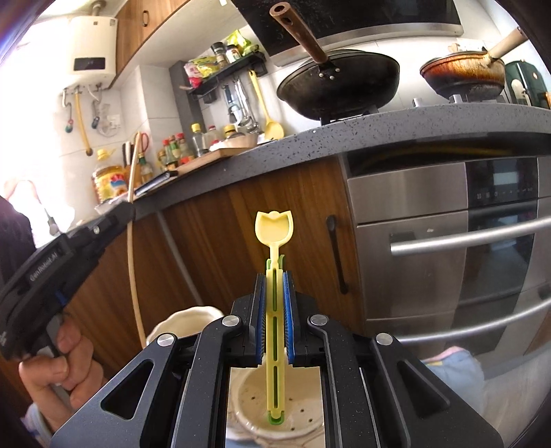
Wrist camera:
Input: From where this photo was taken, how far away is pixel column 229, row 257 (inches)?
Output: 18.5 inches
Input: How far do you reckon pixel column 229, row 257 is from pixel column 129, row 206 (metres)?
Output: 0.336 metres
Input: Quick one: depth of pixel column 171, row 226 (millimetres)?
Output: 521 millimetres
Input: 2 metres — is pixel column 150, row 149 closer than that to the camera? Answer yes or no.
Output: Yes
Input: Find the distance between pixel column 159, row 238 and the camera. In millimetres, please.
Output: 512 millimetres
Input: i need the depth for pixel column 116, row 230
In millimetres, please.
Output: 136 millimetres
